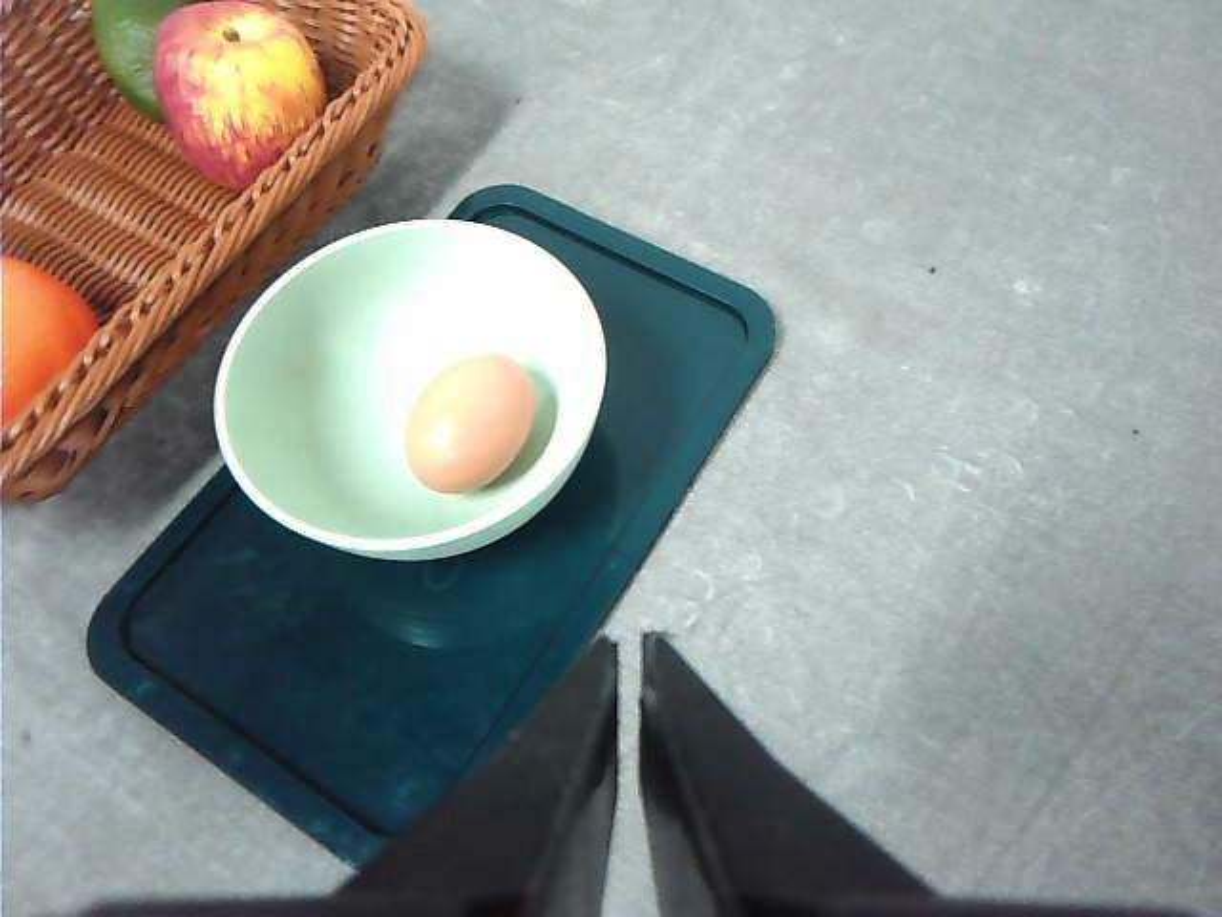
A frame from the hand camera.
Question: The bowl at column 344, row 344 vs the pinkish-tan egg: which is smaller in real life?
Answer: the pinkish-tan egg

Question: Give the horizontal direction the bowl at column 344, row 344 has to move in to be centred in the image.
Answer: right

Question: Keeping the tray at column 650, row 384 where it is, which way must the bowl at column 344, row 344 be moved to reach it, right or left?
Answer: right

